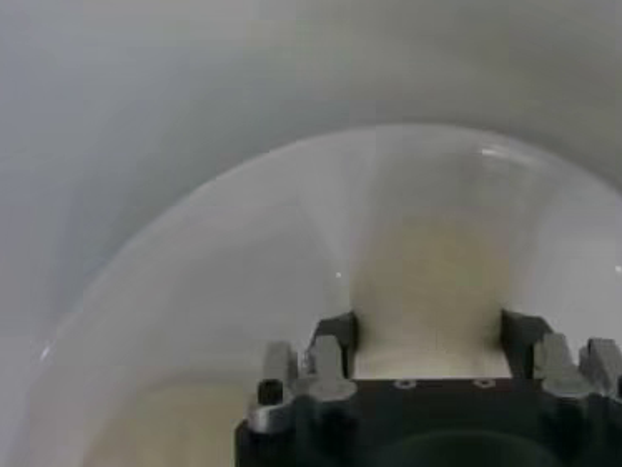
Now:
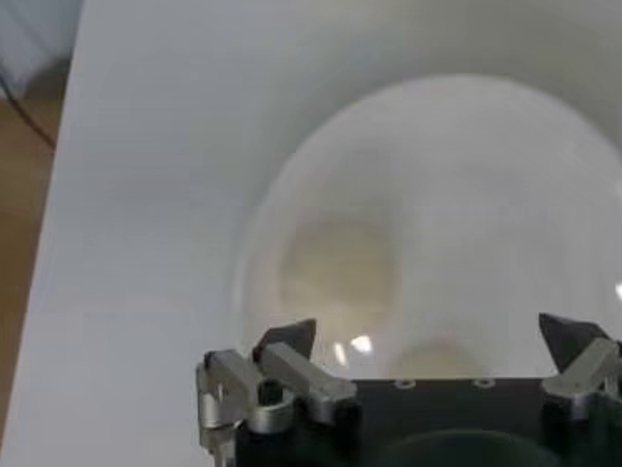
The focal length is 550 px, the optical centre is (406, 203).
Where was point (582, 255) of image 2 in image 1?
hidden
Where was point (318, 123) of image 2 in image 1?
[167, 204]
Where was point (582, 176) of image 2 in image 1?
[612, 276]
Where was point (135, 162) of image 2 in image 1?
out of view
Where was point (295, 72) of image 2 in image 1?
[126, 121]
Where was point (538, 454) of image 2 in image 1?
on the gripper
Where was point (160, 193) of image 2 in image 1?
out of view
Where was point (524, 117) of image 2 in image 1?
[513, 184]
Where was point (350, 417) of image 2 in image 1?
on the gripper
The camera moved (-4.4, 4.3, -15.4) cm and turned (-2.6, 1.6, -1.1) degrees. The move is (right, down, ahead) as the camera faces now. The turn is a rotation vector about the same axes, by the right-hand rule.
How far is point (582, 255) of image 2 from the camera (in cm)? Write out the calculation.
Same point in image 1: hidden, so can't triangulate
Estimated depth ≈ 42.1 cm
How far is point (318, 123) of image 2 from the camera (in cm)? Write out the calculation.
Same point in image 1: (167, 204)
Lens distortion: small
Corrected for the turn = (167, 204) rotated by (2.6, -1.6, 1.1) degrees = (148, 174)
Shift in x = 148 − 318 = -170 px
Pixels from centre = 148 − 406 = -258 px
Depth = (focal length × move right − pixels from centre × move ahead) ÷ shift = (550 × (-4.4) − (-258) × (-15.4)) ÷ (-170) = (-2420 − 3973.2) ÷ (-170) = -6393.2 ÷ (-170) = 37.6 cm
